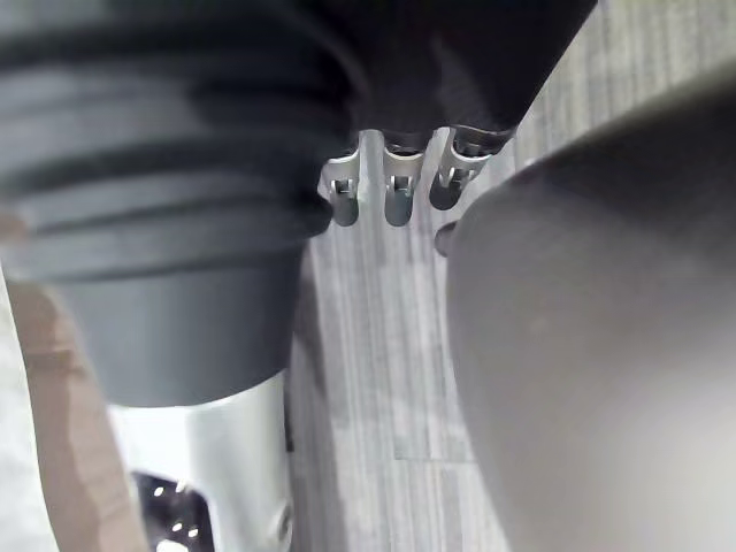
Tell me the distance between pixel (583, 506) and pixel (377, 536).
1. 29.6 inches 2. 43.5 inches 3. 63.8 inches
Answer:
1
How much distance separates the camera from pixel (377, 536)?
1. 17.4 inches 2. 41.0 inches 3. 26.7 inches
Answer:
3
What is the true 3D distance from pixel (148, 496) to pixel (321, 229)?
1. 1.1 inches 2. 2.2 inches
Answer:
2
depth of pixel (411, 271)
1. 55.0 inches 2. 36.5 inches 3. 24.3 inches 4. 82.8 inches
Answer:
3
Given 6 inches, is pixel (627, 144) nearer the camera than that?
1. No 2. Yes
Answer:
2
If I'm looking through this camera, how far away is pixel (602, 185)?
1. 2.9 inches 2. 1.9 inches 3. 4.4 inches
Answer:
1
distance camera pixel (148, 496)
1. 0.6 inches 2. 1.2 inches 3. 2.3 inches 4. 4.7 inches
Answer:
3
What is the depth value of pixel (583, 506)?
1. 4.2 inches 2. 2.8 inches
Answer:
2
